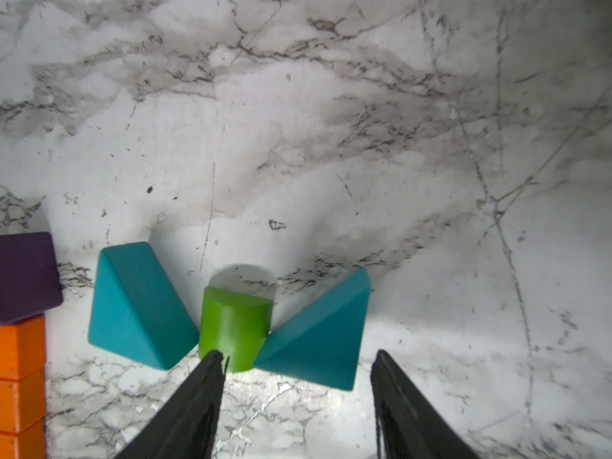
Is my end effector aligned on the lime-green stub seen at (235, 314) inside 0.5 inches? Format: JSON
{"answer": false}
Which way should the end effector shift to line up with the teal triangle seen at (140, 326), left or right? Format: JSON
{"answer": "left"}
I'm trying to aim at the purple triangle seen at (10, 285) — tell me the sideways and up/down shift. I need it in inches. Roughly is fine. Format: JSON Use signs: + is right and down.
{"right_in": -6, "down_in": 0}
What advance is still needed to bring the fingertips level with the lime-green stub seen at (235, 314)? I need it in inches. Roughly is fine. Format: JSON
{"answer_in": 1}
